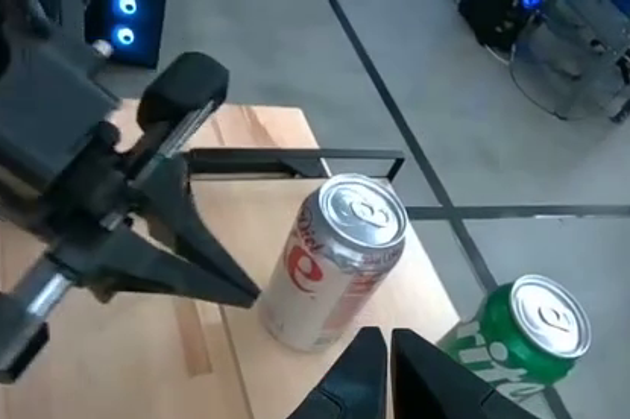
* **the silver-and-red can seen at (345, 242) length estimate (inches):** 5.0
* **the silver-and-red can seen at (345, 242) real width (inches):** 2.3
